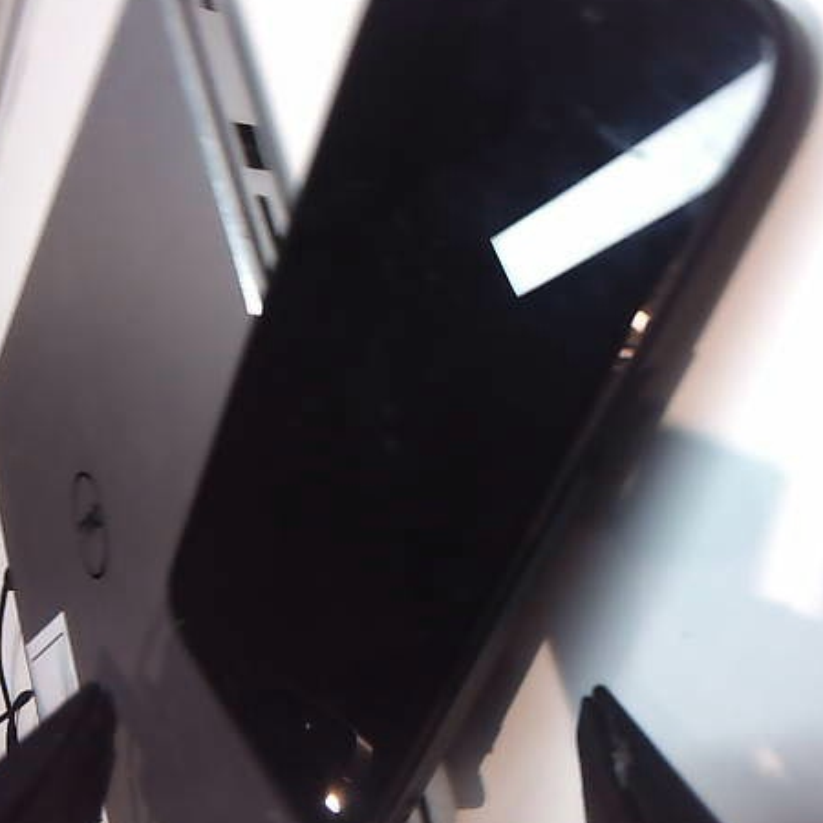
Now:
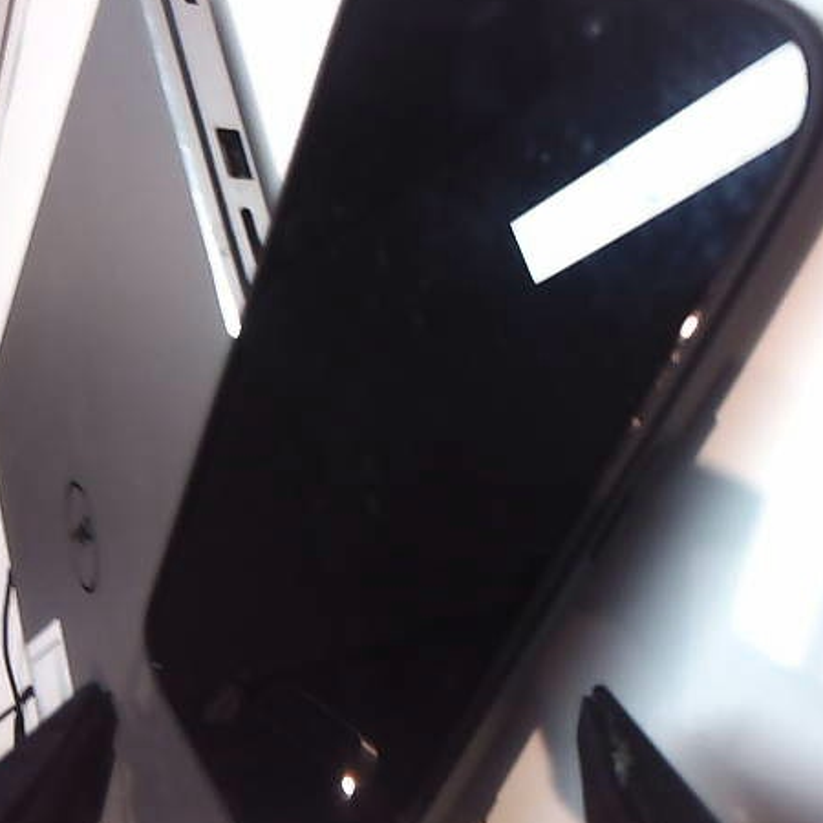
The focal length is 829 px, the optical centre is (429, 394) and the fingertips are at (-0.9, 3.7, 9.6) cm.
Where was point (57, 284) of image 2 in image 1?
[68, 282]
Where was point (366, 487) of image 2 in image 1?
[386, 430]
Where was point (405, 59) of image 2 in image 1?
[422, 48]
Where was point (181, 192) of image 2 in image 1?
[202, 183]
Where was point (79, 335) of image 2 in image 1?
[92, 329]
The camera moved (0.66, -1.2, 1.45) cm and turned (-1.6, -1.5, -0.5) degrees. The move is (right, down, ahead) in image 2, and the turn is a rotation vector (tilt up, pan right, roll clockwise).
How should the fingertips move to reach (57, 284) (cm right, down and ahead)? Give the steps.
In image 1: (68, 282)
Lens distortion: small
Corrected for the turn = (68, 282) rotated by (1.6, 1.5, 0.5) degrees = (93, 257)
Shift in x = 93 - 57 = 36 px
Pixels from centre = 93 - 429 = -336 px
Depth = (focal length * move right - pixels from centre * move ahead) / shift = (829 * 0.66 - (-336) * 1.45) / 36 = (547.14 - (-487.2)) / 36 = 1034.34 / 36 = 28.7 cm
Right of the camera = (x - centre x) * depth / focal length = (57 - 429) * 28.7 / 829 = -12.9 cm
Down from the camera = (y - centre y) * depth / focal length = (284 - 394) * 28.7 / 829 = -3.8 cm
From the fingertips = (right, down, depth) - fingertips = (-12.9, -3.8, 28.7) - (-0.9, 3.7, 9.6) = (-12.0, -7.5, 19.1) cm
Between the fingers? no
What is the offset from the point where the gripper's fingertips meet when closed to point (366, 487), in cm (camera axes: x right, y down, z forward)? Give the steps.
In image 1: (386, 430)
Lens distortion: small
Corrected for the turn = (386, 430) rotated by (1.6, 1.5, 0.5) degrees = (408, 407)
Shift in y = 407 - 487 = -80 px
Pixels from centre = 407 - 394 = 13 px
Depth = (focal length * move down - pixels from centre * move ahead) / shift = (829 * (-1.2) - 13 * 1.45) / (-80) = (-994.8 - 18.85) / (-80) = -1013.65 / (-80) = 12.7 cm
Right of the camera = (x - centre x) * depth / focal length = (366 - 429) * 12.7 / 829 = -1.0 cm
Down from the camera = (y - centre y) * depth / focal length = (487 - 394) * 12.7 / 829 = 1.4 cm
From the fingertips = (right, down, depth) - fingertips = (-1.0, 1.4, 12.7) - (-0.9, 3.7, 9.6) = (-0.1, -2.3, 3.1) cm
Between the fingers? no
